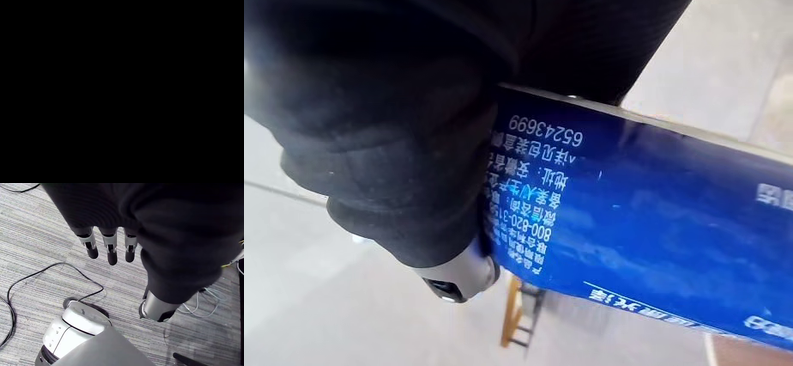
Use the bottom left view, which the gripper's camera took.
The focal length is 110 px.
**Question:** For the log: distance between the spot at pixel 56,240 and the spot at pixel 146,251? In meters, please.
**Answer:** ~0.618 meters

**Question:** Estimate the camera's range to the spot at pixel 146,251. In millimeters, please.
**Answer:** ~61 millimeters

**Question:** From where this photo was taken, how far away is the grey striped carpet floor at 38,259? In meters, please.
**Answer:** ~0.507 meters

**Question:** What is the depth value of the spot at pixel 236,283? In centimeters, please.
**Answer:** ~75.5 centimeters

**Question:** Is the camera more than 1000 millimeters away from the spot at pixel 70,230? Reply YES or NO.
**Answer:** NO

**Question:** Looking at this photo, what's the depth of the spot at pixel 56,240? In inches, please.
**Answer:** ~21.6 inches

